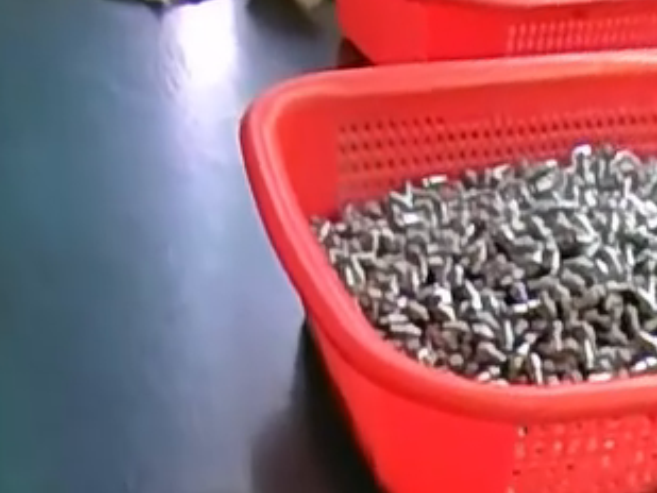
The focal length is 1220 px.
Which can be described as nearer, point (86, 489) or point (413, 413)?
point (413, 413)

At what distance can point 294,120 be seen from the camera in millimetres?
441

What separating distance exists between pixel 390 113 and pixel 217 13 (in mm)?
337

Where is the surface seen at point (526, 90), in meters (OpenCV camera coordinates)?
(0.076, -0.060, 0.470)

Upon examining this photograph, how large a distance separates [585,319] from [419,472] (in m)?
0.09

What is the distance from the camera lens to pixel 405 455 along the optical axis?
0.31 metres

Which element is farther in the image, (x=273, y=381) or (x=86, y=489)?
(x=273, y=381)

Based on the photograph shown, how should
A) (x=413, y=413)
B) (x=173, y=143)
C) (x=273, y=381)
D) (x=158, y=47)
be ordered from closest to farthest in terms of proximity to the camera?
(x=413, y=413) → (x=273, y=381) → (x=173, y=143) → (x=158, y=47)

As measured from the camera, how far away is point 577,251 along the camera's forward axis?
0.38m

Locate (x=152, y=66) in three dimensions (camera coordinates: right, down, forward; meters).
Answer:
(-0.084, -0.087, 0.616)

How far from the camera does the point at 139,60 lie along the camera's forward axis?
2.079 feet

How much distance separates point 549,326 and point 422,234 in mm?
66

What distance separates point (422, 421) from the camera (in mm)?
292

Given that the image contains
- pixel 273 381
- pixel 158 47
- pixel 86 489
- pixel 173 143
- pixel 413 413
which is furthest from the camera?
pixel 158 47

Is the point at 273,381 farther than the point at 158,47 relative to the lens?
No

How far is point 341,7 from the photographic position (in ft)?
2.50

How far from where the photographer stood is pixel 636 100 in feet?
1.58

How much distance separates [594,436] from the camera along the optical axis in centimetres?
30.1

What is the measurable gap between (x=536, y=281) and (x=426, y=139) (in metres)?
0.10

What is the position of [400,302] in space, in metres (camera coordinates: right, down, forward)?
(0.023, 0.018, 0.388)

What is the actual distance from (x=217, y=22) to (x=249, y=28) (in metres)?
0.02

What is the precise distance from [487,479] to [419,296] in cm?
9.5

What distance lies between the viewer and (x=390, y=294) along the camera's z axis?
39.0 centimetres
